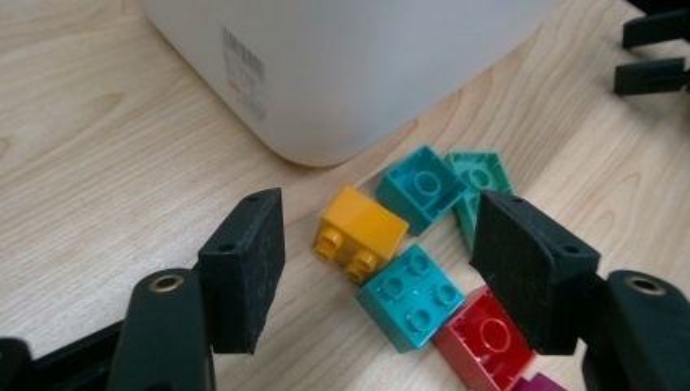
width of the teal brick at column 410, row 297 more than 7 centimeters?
no
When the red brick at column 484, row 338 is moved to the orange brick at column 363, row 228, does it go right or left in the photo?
left
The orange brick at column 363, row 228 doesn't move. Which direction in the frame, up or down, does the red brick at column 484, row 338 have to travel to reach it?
up
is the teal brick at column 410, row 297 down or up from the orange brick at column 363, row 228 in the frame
down
